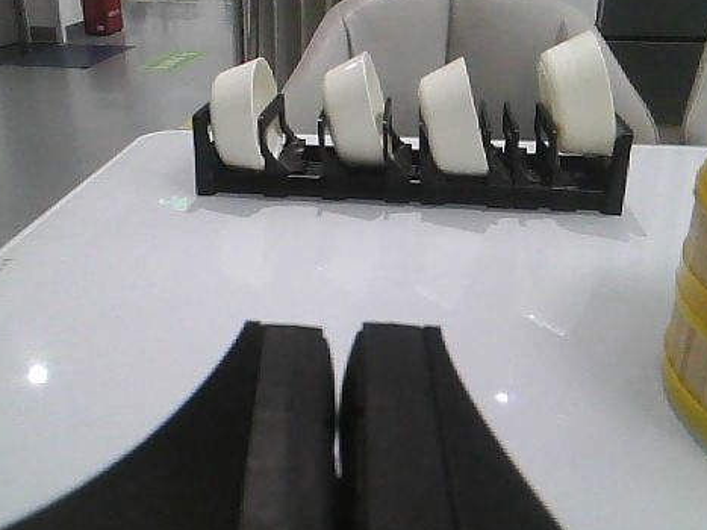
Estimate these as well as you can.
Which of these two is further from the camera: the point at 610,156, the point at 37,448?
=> The point at 610,156 sits farther back.
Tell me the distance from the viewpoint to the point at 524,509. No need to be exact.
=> Around 0.08 m.
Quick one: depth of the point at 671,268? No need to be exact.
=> The point at 671,268 sits about 0.60 m away.
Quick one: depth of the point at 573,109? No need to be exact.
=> About 0.67 m from the camera.
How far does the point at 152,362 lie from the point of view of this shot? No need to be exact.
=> Maybe 0.47 m.
